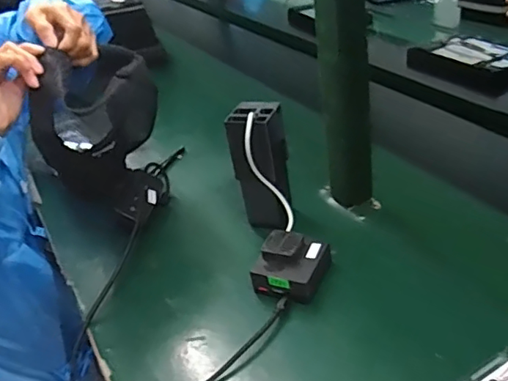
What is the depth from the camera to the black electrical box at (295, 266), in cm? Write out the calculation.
Edges: (261, 247), (326, 272)
Actual size across the view ~ 8.1 cm
Size in the image = sqrt((326 - 261)**2 + (272 - 247)**2) = 70 px
Focal length ~ 520 px
Depth = focal length * actual size / size in the image = 520 * 8.1 / 70 = 60.2 cm
